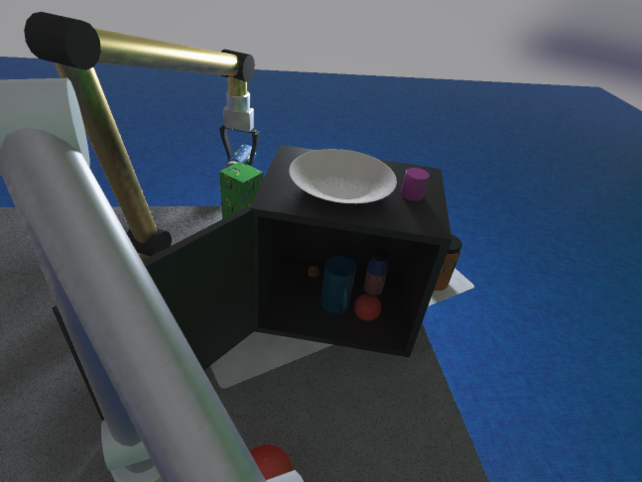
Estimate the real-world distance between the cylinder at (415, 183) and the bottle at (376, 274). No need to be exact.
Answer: About 10 inches.
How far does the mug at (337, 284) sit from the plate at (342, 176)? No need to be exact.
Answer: About 9 inches.
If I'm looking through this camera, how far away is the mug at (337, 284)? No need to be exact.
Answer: About 37 inches.
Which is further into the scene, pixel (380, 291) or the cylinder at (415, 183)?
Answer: Pixel (380, 291).
